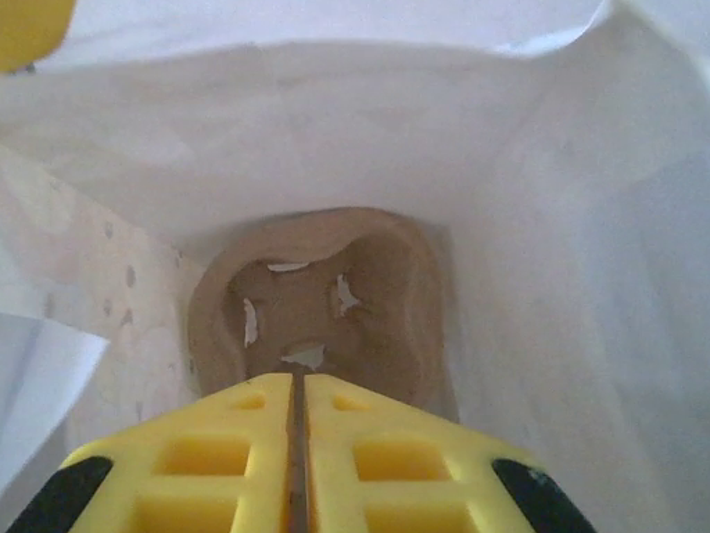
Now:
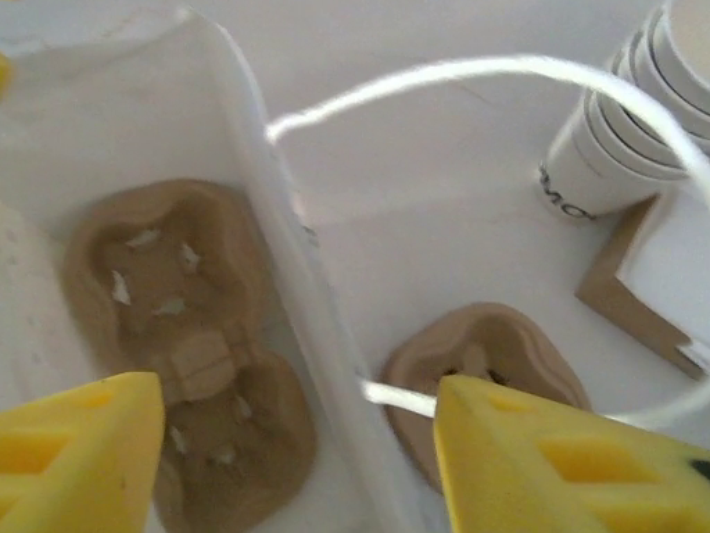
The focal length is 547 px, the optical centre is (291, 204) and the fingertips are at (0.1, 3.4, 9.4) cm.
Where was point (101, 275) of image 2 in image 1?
[234, 319]
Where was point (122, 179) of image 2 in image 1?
[293, 202]
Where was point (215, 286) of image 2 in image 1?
[371, 343]
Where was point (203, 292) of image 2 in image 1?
[350, 343]
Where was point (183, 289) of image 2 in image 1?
[327, 336]
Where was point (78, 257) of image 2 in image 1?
[212, 300]
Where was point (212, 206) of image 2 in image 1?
[403, 251]
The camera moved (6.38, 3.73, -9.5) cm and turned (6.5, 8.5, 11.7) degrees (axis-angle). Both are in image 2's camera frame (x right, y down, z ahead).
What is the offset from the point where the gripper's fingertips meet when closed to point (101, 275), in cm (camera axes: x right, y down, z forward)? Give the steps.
Same point in image 1: (234, 319)
Lens distortion: small
With the camera's turn undone = (234, 319) rotated by (-6.5, -8.5, -11.7) degrees = (180, 407)
Parallax in y = 407 - 275 = 132 px
Pixels from centre = 407 - 204 = 203 px
Depth = (focal length * move down - pixels from centre * move ahead) / parallax = (547 * 3.73 - 203 * (-9.5)) / 132 = (2040.31 - (-1928.5)) / 132 = 3968.81 / 132 = 30.1 cm
Right of the camera = (x - centre x) * depth / focal length = (101 - 291) * 30.1 / 547 = -10.5 cm
Down from the camera = (y - centre y) * depth / focal length = (275 - 204) * 30.1 / 547 = 3.9 cm
Offset = (right, down, depth) - fingertips = (-10.5, 3.9, 30.1) - (0.1, 3.4, 9.4) = (-10.6, 0.5, 20.7) cm
Would the fingertips close on that exact spot? no
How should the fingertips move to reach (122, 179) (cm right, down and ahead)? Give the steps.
Same point in image 1: (293, 202)
Lens distortion: small
With the camera's turn undone = (293, 202) rotated by (-6.5, -8.5, -11.7) degrees = (217, 272)
Parallax in x = 217 - 122 = 95 px
Pixels from centre = 217 - 291 = -74 px
Depth = (focal length * move right - pixels from centre * move ahead) / parallax = (547 * 6.38 - (-74) * (-9.5)) / 95 = (3489.86 - 703) / 95 = 2786.86 / 95 = 29.3 cm
Right of the camera = (x - centre x) * depth / focal length = (122 - 291) * 29.3 / 547 = -9.1 cm
Down from the camera = (y - centre y) * depth / focal length = (179 - 204) * 29.3 / 547 = -1.3 cm
Offset = (right, down, depth) - fingertips = (-9.1, -1.3, 29.3) - (0.1, 3.4, 9.4) = (-9.2, -4.7, 19.9) cm
Would the fingertips close on that exact spot? no
